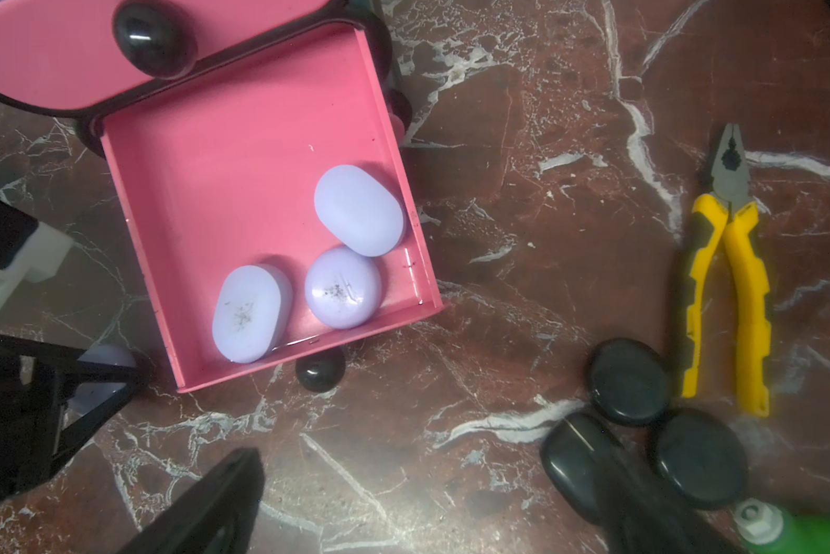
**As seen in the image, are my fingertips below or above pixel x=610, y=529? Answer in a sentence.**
The fingertips appear above pixel x=610, y=529 in the image.

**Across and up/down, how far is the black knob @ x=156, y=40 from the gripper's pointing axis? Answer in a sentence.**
Move the gripper 117mm left and 100mm up.

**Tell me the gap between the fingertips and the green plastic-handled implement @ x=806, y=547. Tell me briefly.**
227mm.

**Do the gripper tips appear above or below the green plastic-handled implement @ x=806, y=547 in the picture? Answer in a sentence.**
In the picture, the gripper tips are above the green plastic-handled implement @ x=806, y=547.

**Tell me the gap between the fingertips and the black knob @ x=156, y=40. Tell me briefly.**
191mm.

